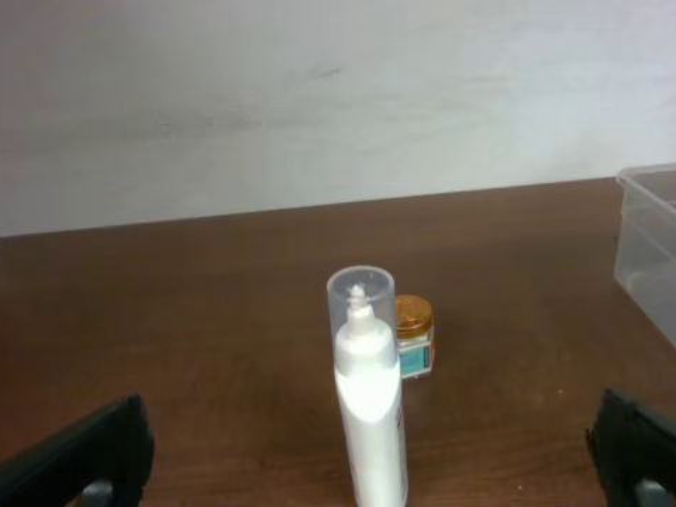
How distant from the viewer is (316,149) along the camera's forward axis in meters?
0.60

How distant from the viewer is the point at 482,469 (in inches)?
10.29

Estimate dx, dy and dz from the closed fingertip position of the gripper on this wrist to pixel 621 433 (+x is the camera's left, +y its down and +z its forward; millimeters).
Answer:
(-46, 0, -15)

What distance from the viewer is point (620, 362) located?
0.32 metres

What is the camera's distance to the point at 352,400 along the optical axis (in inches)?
7.71

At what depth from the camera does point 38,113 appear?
59.3cm

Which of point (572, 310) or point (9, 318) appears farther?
point (9, 318)

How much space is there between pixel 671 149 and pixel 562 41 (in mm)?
224

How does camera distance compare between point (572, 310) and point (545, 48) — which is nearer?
point (572, 310)

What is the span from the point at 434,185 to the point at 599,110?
23.1 centimetres

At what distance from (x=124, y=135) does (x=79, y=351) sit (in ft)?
0.99

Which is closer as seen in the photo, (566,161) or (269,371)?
(269,371)

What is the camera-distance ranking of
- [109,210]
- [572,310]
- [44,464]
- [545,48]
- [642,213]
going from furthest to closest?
[109,210]
[545,48]
[572,310]
[642,213]
[44,464]

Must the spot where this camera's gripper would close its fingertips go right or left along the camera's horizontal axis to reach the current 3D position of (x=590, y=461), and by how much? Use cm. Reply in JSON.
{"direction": "right", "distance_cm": 14.1}

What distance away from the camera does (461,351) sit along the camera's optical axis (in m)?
0.35

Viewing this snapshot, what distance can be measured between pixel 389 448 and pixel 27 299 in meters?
0.47

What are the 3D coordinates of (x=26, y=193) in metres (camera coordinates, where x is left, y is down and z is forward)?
(0.418, -0.080, 0.647)

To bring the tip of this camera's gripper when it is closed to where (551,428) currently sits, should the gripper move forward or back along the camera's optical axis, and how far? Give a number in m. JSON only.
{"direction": "forward", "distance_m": 0.182}

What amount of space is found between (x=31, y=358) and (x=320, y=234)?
30.6cm

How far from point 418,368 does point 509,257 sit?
0.20 metres

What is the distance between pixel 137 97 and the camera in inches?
22.81

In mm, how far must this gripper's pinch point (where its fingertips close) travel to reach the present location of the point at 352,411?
109

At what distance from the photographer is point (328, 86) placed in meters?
0.56

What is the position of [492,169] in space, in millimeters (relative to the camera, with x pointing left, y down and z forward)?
(-210, -114, 606)

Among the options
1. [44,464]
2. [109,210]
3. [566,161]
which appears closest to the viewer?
[44,464]

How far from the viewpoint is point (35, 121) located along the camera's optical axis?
23.56 inches

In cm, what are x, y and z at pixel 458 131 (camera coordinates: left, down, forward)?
(-15.7, -15.8, 58.3)
